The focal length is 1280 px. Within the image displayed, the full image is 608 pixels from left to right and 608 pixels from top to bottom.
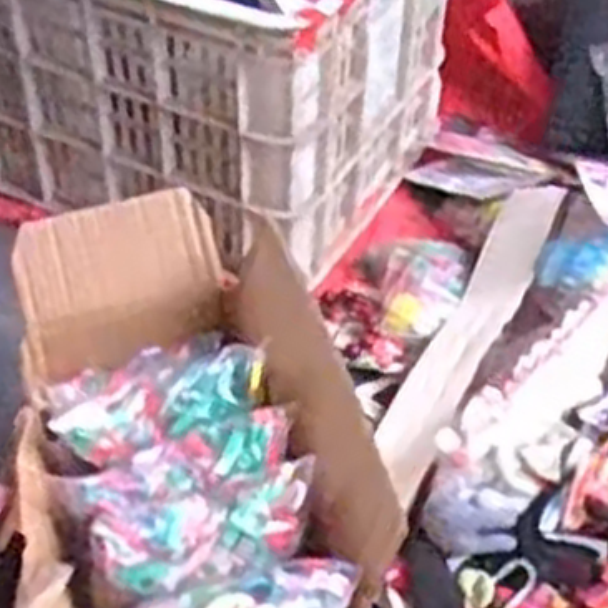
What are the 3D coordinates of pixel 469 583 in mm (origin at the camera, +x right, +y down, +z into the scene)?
(116, 195, 922)

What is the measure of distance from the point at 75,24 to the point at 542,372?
492 mm

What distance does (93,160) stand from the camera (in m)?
1.210

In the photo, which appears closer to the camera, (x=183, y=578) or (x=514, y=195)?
(x=183, y=578)

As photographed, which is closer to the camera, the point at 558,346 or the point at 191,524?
the point at 191,524

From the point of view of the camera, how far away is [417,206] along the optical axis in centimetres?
129.2

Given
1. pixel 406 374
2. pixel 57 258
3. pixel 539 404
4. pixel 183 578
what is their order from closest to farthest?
pixel 183 578
pixel 57 258
pixel 539 404
pixel 406 374

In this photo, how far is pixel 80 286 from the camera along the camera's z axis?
900mm

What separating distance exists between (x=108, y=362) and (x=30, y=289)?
78mm

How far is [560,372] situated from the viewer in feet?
3.301

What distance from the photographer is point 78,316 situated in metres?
0.903

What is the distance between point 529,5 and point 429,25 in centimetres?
14.8

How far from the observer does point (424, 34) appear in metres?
1.248

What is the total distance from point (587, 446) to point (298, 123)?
0.343 m

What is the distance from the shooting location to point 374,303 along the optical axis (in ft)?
3.797

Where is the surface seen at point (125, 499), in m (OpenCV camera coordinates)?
(-0.103, 0.112, 0.750)

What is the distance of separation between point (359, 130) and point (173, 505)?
523mm

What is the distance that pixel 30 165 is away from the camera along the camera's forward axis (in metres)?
1.250

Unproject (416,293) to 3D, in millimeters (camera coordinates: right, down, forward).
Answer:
(99, -10, 1139)

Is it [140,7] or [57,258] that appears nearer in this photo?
[57,258]

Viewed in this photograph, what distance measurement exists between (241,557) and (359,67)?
1.691ft

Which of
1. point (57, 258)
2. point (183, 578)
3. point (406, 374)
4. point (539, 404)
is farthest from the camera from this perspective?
point (406, 374)

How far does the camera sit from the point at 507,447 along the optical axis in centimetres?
95.6
